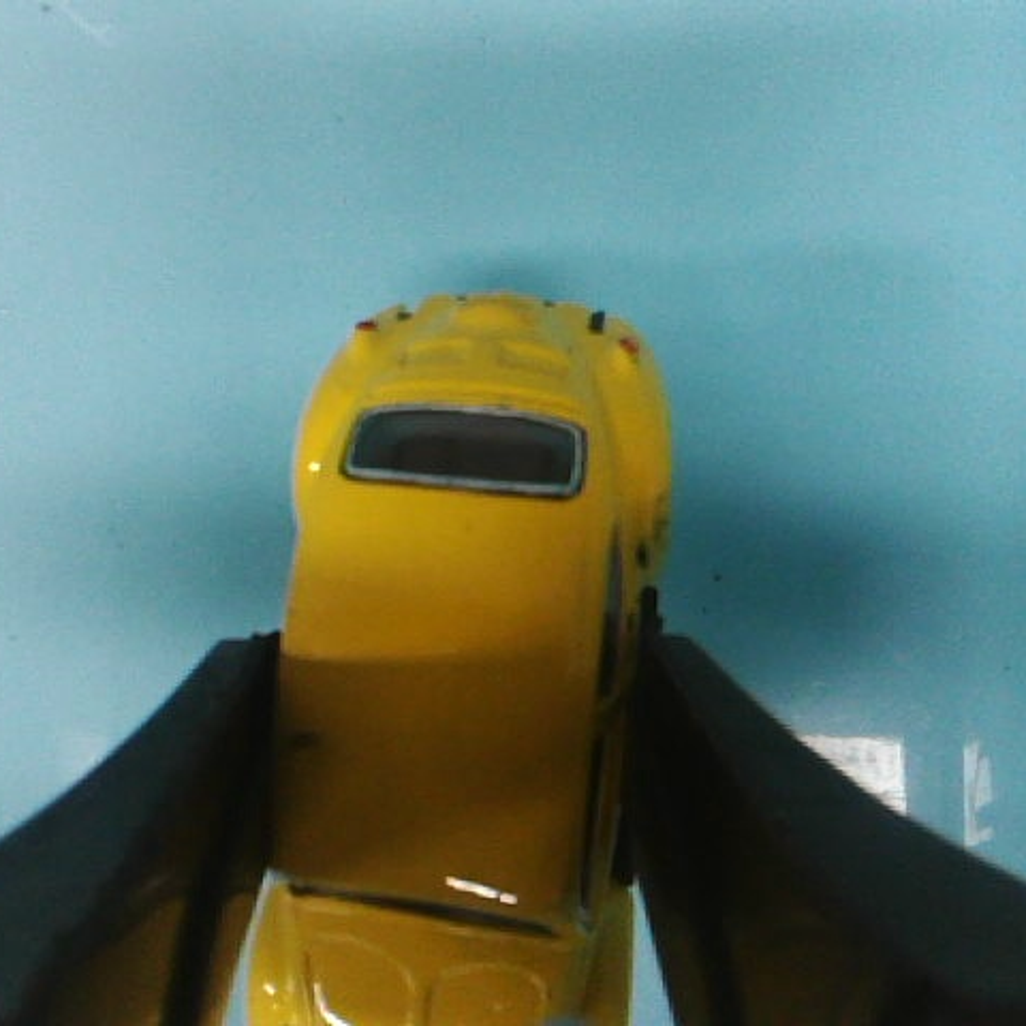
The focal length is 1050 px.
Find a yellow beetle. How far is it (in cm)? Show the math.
Location: (484, 469)
Edge pixels: (280, 650), (630, 680)
Size in pixels = √((630 − 280)² + (680 − 650)²) = 351 px
Actual size ≈ 3.8 cm
Distance = focal length × actual size ÷ size in pixels = 1050 × 3.8 ÷ 351 = 11.4 cm
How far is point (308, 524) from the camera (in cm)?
11.2
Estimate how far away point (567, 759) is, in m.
0.105
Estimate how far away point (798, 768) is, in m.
0.087
